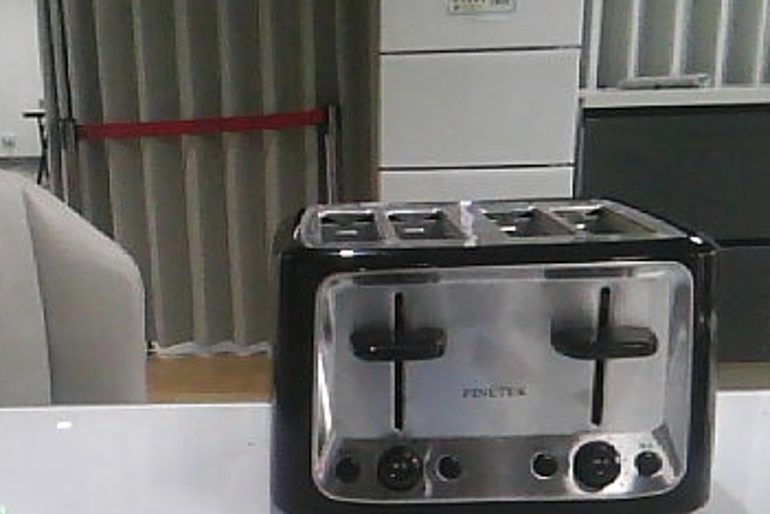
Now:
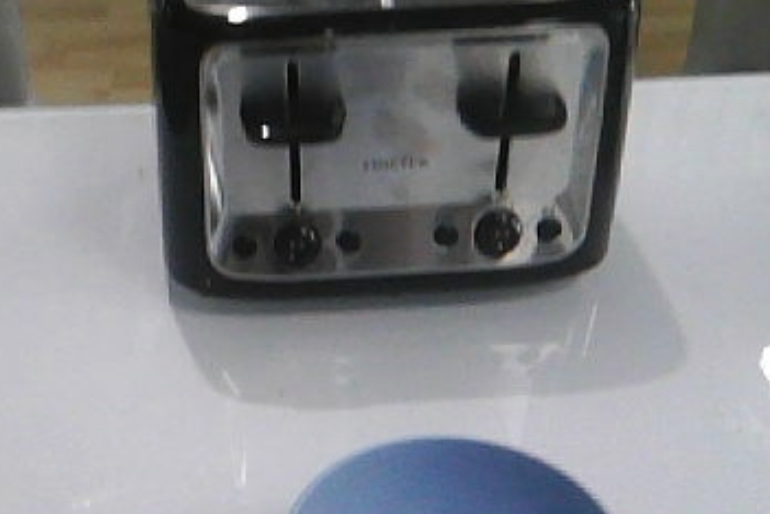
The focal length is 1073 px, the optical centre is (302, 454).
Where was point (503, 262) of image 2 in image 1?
[605, 493]
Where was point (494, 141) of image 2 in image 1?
[589, 368]
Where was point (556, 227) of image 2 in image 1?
[655, 461]
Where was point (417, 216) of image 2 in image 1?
[517, 444]
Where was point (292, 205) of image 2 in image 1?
[396, 431]
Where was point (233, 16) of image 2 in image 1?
[346, 253]
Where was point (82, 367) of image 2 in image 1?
out of view
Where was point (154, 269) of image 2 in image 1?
[259, 509]
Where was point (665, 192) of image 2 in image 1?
[762, 464]
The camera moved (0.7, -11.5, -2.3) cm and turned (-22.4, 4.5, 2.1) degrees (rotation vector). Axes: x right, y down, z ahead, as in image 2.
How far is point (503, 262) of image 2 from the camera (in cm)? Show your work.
In image 1: (605, 493)
Lens distortion: small
Corrected for the turn = (605, 493) rotated by (22.4, -4.5, -2.1) degrees = (525, 50)
Disparity in y = 50 − 262 = -212 px
Pixels from centre = 50 − 454 = -404 px
Depth = (focal length × move down − pixels from centre × move ahead) ÷ disparity = (1073 × (-11.5) − (-404) × (-2.3)) ÷ (-212) = (-12339.5 − 929.2) ÷ (-212) = -13268.7 ÷ (-212) = 62.6 cm
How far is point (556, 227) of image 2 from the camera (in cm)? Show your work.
In image 1: (655, 461)
Lens distortion: small
Corrected for the turn = (655, 461) rotated by (22.4, -4.5, -2.1) degrees = (579, 12)
Disparity in y = 12 − 227 = -215 px
Pixels from centre = 12 − 454 = -442 px
Depth = (focal length × move down − pixels from centre × move ahead) ÷ disparity = (1073 × (-11.5) − (-442) × (-2.3)) ÷ (-215) = (-12339.5 − 1016.6) ÷ (-215) = -13356.1 ÷ (-215) = 62.1 cm
